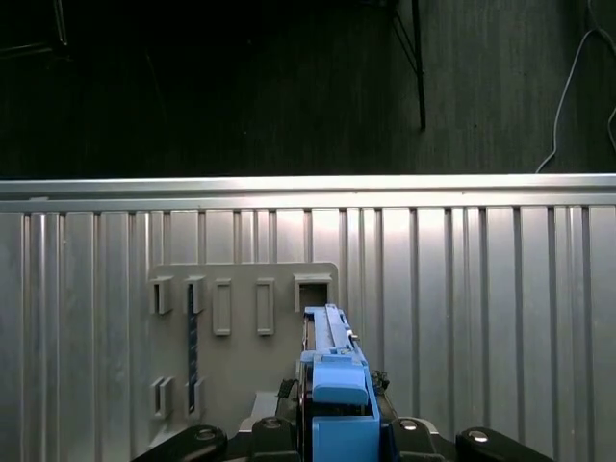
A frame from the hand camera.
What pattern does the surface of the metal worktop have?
It has parallel straight grooves running along it.
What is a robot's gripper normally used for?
Grasping and holding objects
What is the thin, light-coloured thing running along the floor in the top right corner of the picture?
A cable
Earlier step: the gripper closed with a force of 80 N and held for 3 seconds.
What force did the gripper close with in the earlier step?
The gripper closed with a force of 80 N.
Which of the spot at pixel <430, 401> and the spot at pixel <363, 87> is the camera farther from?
The spot at pixel <363, 87>
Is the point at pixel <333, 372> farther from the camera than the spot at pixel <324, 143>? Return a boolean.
False
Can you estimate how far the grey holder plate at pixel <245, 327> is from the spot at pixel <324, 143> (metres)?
0.886 m
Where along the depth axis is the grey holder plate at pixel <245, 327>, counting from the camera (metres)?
0.412 m
